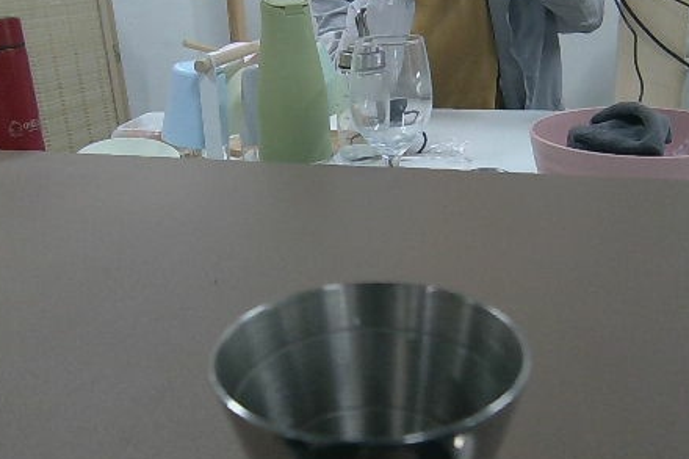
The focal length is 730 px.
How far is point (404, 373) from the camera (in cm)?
13.1
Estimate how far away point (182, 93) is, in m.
0.783
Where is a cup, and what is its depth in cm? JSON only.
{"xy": [370, 408], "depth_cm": 13.4}
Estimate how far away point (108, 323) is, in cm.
37.0
